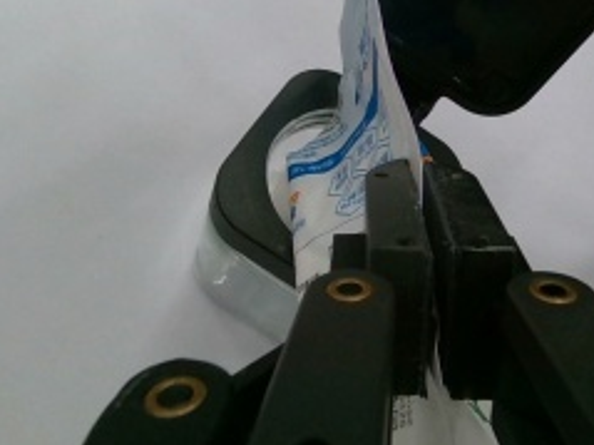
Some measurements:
**Question:** Tell me the distance between the camera and the open black container seen at (252, 192). [centimeters] Answer in JSON.
**Answer:** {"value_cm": 16.6}

**Question:** Camera-to-spot at (488, 80) range (centimeters)? Answer in JSON.
**Answer:** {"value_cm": 17.8}

**Question:** What depth does the camera see the spot at (411, 68) at (centimeters)? Answer in JSON.
**Answer:** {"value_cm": 18.8}

**Question:** From this vantage point, how far off is the spot at (297, 195) (centimeters)? Answer in JSON.
**Answer:** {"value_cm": 16.2}

**Question:** What's the depth to the spot at (364, 294) (centimeters)? Answer in JSON.
**Answer:** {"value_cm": 7.5}

**Question:** Which is the more distant of the spot at (438, 142) and the spot at (31, 93)? Answer in JSON.
**Answer:** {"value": "spot at (31, 93)"}

**Question:** Camera-to-spot at (582, 160) range (centimeters)? Answer in JSON.
**Answer:** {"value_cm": 32.3}

